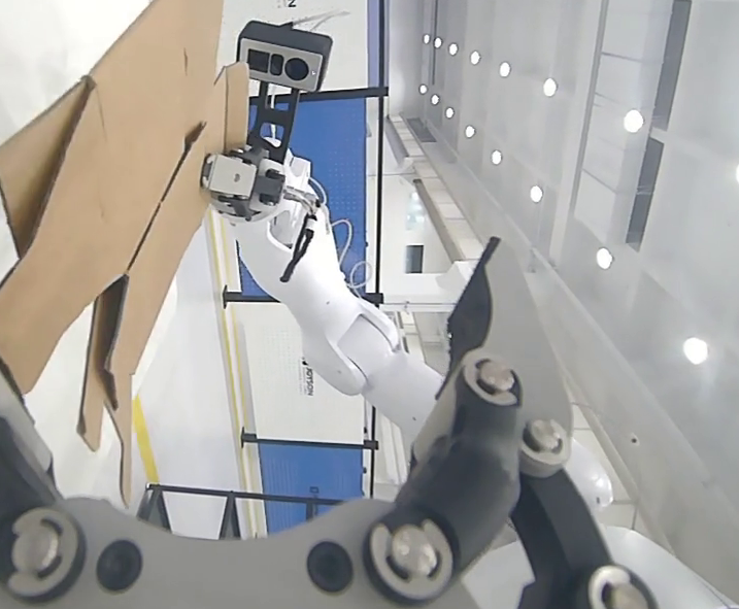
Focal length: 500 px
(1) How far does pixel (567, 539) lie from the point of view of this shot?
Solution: Roughly 8.5 centimeters from the viewpoint.
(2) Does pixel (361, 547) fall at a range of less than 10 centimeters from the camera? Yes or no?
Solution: Yes.
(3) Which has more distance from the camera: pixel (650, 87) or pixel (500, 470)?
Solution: Pixel (650, 87), it's more distant.
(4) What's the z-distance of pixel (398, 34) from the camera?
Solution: It's roughly 650.7 centimeters from the lens.
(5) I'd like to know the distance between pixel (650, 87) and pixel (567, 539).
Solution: Best guess: 526.5 centimeters.
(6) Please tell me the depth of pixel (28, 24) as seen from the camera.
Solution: The camera is 30.6 centimeters from pixel (28, 24).
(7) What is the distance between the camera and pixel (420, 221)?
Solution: That's 686.8 centimeters.
